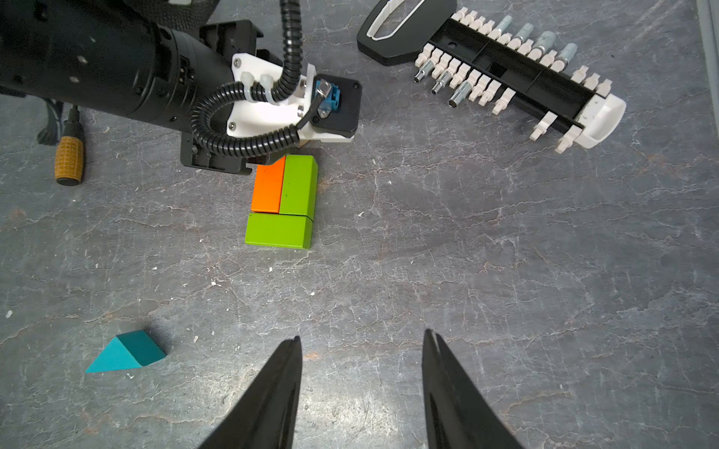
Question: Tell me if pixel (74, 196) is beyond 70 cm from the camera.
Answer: no

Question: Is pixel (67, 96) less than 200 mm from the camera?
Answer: yes

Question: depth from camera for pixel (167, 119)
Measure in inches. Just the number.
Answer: 6.3

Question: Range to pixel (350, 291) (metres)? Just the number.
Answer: 0.269

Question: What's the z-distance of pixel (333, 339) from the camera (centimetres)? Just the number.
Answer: 26.0

